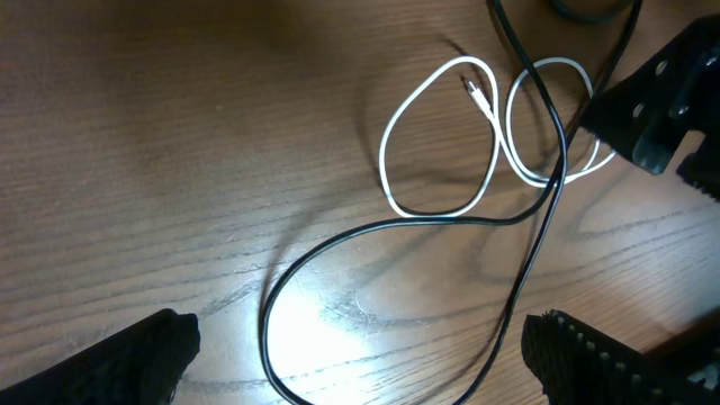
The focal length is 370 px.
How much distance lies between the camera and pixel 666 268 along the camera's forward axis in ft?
1.109

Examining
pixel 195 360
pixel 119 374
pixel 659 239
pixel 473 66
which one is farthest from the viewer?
pixel 659 239

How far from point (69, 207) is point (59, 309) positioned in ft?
0.172

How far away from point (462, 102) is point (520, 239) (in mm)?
112

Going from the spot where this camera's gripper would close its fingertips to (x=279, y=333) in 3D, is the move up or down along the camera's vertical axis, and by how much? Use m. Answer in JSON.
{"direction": "down", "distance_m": 0.046}

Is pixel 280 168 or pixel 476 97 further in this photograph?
pixel 476 97

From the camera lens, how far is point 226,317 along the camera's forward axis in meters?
0.211

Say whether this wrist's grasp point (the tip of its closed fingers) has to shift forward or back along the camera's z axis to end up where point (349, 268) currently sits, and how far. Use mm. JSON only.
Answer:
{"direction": "forward", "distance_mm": 137}

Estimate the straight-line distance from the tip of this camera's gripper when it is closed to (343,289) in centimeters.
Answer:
14.0

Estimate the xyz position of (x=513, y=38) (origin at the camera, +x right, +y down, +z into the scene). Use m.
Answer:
(0.101, -0.110, 0.243)

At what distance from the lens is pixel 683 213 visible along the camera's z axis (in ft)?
1.100

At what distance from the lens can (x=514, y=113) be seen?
259 mm

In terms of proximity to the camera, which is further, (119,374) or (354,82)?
(354,82)

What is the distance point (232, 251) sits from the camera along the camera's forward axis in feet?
0.678

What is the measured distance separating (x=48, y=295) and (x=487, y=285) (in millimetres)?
265

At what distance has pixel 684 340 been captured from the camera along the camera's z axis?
363mm

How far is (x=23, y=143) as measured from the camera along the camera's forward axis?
16.9 cm

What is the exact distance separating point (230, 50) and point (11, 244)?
14.1 cm

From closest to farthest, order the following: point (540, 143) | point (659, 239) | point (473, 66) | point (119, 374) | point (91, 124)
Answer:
point (119, 374) < point (91, 124) < point (473, 66) < point (540, 143) < point (659, 239)

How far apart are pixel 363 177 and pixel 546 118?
0.148 metres

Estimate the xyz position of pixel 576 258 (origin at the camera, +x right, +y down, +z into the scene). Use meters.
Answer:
(0.175, 0.045, 0.298)

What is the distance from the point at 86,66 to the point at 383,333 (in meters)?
0.224

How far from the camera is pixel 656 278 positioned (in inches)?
13.19

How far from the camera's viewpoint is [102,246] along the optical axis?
18.5 cm

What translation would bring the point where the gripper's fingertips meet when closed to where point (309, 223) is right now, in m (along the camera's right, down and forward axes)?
(-0.031, -0.022, 0.124)

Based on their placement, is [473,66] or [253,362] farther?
[473,66]

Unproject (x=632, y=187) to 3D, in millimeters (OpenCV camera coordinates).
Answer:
(231, -14, 309)
